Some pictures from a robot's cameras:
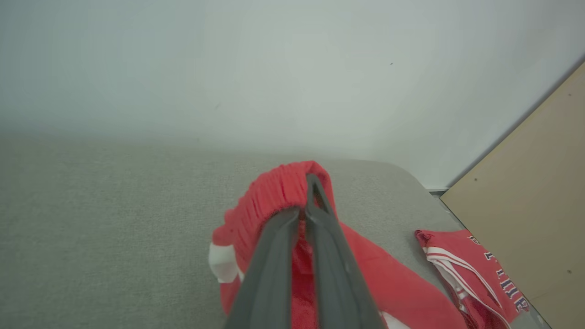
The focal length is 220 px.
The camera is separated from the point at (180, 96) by 43 cm.
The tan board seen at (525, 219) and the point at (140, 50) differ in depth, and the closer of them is the point at (140, 50).
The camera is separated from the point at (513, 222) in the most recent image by 90 cm.
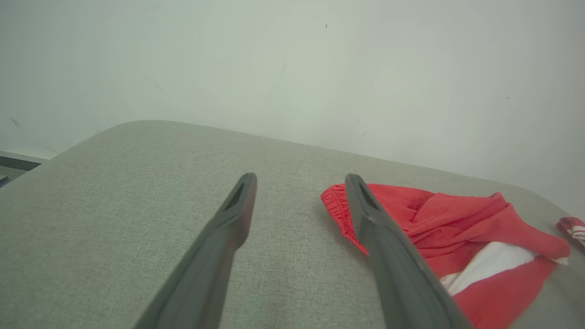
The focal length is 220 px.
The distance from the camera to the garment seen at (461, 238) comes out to 23 cm.
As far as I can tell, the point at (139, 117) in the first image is 43 cm from the camera.
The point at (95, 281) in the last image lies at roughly 17 cm from the camera.
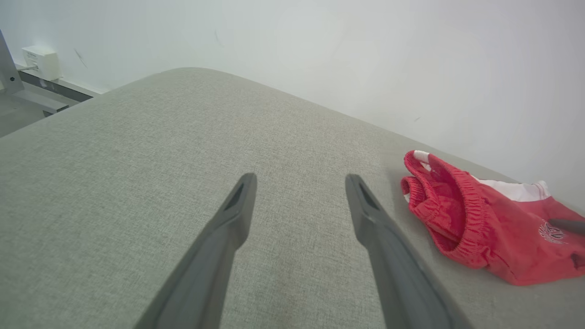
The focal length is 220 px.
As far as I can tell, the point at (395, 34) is 50 cm from the camera.
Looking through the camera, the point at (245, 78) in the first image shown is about 45 cm away.
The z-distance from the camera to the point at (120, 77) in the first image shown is 37 cm.
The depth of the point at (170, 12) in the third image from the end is 34 cm.
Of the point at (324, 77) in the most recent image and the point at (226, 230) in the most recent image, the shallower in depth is the point at (226, 230) in the most recent image.
